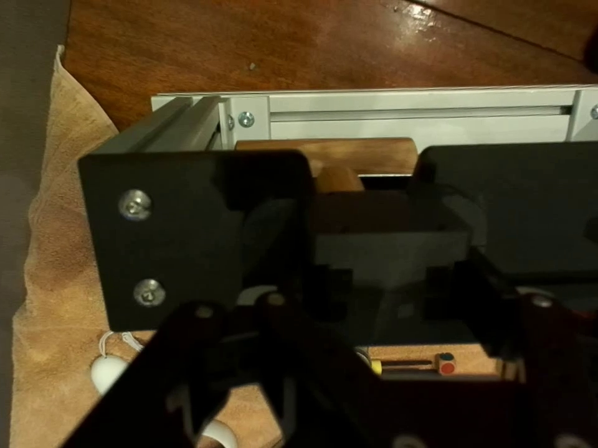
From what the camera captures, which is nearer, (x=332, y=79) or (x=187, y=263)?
(x=187, y=263)

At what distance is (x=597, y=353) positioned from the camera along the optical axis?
0.115m

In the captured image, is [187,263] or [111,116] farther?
[111,116]

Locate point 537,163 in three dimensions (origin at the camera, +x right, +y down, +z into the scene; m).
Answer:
(0.099, -0.025, 0.191)

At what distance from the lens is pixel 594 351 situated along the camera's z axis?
0.115 metres

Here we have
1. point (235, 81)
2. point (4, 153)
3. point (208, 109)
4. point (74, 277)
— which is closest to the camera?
point (208, 109)

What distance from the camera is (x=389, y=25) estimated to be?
16.35 inches

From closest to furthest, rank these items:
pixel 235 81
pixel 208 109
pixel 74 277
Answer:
pixel 208 109 → pixel 235 81 → pixel 74 277

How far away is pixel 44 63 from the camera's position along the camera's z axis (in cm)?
110.0

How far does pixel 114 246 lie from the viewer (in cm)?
18.7

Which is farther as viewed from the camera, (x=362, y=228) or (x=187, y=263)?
(x=187, y=263)

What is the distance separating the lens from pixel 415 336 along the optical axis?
157 millimetres

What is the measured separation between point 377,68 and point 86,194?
1.061 feet

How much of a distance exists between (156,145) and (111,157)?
0.024 m

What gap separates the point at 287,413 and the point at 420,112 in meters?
0.352

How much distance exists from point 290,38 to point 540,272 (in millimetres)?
302

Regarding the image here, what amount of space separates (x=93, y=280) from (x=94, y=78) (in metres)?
0.203

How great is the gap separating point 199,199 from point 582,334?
0.446ft

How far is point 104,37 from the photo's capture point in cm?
40.2

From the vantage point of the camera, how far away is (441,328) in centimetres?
15.7

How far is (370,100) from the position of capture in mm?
398

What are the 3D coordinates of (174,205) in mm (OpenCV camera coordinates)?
(-50, -8, 184)

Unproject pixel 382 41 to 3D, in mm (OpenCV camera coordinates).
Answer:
(76, -167, 420)
